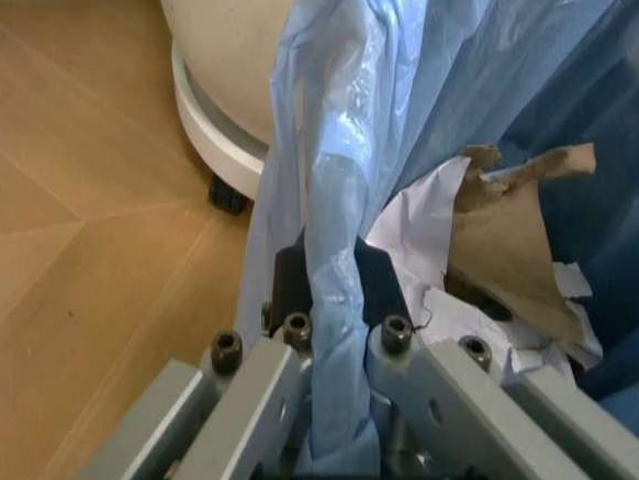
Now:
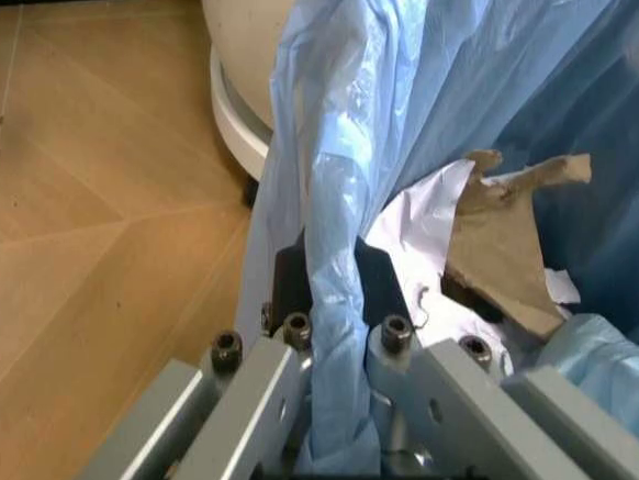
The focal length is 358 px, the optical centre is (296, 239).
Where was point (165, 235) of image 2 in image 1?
[124, 236]
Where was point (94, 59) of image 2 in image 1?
[50, 43]
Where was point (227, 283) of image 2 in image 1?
[191, 287]
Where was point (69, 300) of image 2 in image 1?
[17, 308]
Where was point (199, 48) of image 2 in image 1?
[165, 33]
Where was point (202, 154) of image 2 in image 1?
[166, 147]
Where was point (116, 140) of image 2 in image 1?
[73, 132]
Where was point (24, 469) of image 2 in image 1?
out of view
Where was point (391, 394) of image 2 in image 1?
on the gripper
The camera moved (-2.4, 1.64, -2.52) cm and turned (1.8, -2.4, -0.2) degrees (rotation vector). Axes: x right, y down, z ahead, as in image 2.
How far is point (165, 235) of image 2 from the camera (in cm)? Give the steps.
Same point in image 1: (124, 236)
Lens distortion: small
Corrected for the turn = (124, 236) rotated by (-1.8, 2.4, 0.2) degrees = (142, 247)
Parallax in x = 142 - 165 = -23 px
Pixels from centre = 142 - 296 = -154 px
Depth = (focal length · move right - pixels from centre · move ahead) / parallax = (358 · (-2.4) - (-154) · (-2.52)) / (-23) = (-859.2 - 388.08) / (-23) = -1247.28 / (-23) = 54.2 cm
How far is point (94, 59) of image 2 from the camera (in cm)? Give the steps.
Same point in image 1: (50, 43)
Lens distortion: small, but non-square pixels can throw off triangulation
Depth by eye ≈ 67.8 cm
